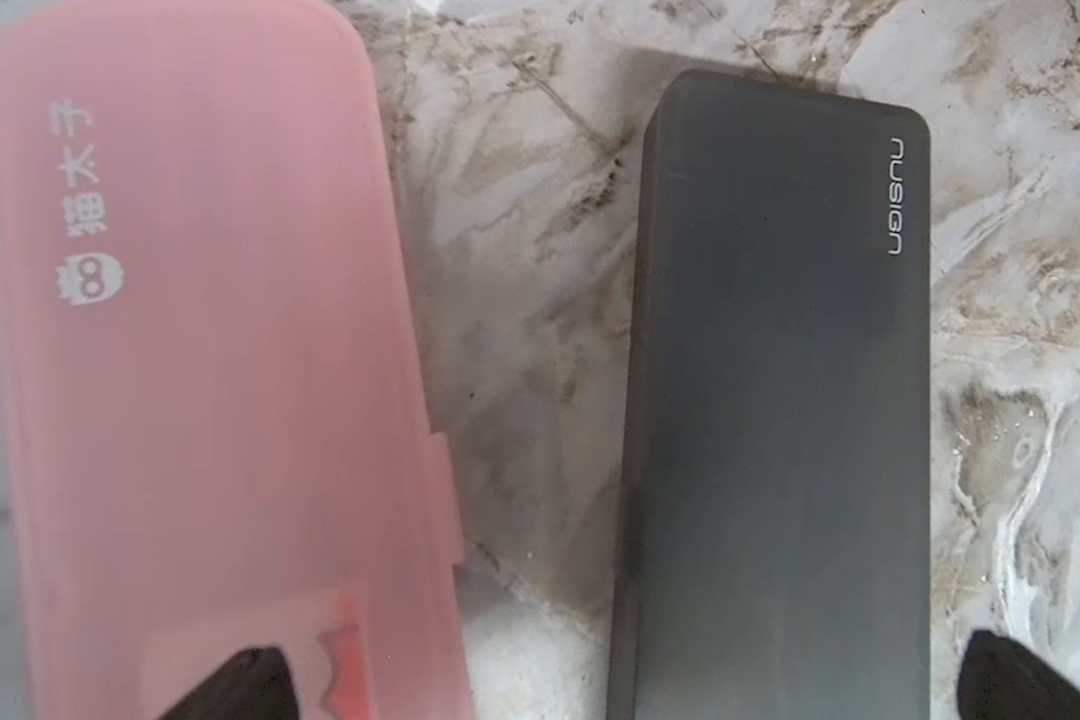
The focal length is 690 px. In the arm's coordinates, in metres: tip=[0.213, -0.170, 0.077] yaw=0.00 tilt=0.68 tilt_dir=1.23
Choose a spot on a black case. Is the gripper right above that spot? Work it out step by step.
Black case: pixel (766, 687)
Spot straight below the gripper: (551, 567)
Offset right in the image ≈ 0.041 m
Offset up in the image ≈ -0.020 m
Image right, in the arm's axes = (cos(yaw), sin(yaw)) = (cos(0.00), sin(0.00)) = (1.000, 0.000)
Image up, in the arm's axes = (-sin(yaw), cos(yaw)) = (0.000, 1.000)
Move = offset right · image right + offset up · image up = 0.041 · (1.000, 0.000) + (-0.020) · (0.000, 1.000) = (0.041, -0.020) m
Target = tip + move = (0.213, -0.170) + (0.041, -0.020) = (0.254, -0.190) m
Length of the move = √(0.041² + (-0.020)²) = 0.046 m
Lined up (within 0.02 m)? 0.046 ≥ 0.02, so no
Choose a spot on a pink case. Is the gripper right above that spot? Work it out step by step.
Pink case: pixel (230, 472)
Spot straight below the gripper: (551, 567)
Offset right in the image ≈ -0.064 m
Offset up in the image ≈ 0.023 m
Image right, in the arm's axes = (cos(yaw), sin(yaw)) = (cos(0.00), sin(0.00)) = (1.000, 0.000)
Image up, in the arm's axes = (-sin(yaw), cos(yaw)) = (0.000, 1.000)
Move = offset right · image right + offset up · image up = -0.064 · (1.000, 0.000) + 0.023 · (0.000, 1.000) = (-0.064, 0.023) m
Target = tip + move = (0.213, -0.170) + (-0.064, 0.023) = (0.149, -0.147) m
Length of the move = √((-0.064)² + 0.023²) = 0.068 m
Lined up (within 0.02 m)? 0.068 ≥ 0.02, so no
